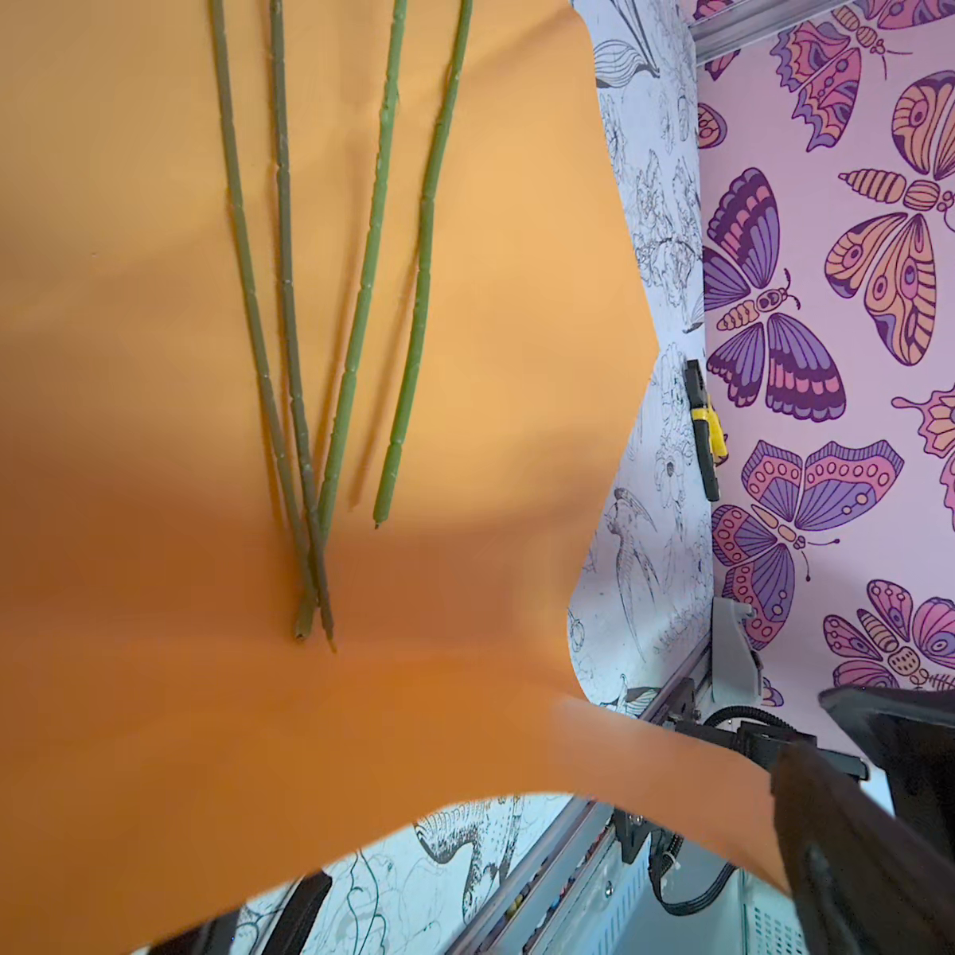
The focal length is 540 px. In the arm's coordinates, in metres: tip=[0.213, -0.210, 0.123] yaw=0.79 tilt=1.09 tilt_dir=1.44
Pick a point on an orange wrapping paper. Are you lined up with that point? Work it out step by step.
Orange wrapping paper: pixel (78, 754)
Spot straight below the gripper: (178, 678)
Offset right in the picture ~ -0.023 m
Offset up in the picture ~ -0.012 m
Picture right, in the arm's axes = (cos(yaw), sin(yaw)) = (cos(0.79), sin(0.79)) = (0.704, 0.710)
Picture up, in the arm's axes = (-sin(yaw), cos(yaw)) = (-0.710, 0.704)
Move = offset right * picture right + offset up * picture up = -0.023 * (0.704, 0.710) + (-0.012) * (-0.710, 0.704) = (-0.008, -0.025) m
Goal = tip + move = (0.213, -0.210) + (-0.008, -0.025) = (0.205, -0.235) m
Distance to move = sqrt((-0.008)**2 + (-0.025)**2) = 0.026 m
Lined up (within 0.02 m)? 0.026 >= 0.02, so no
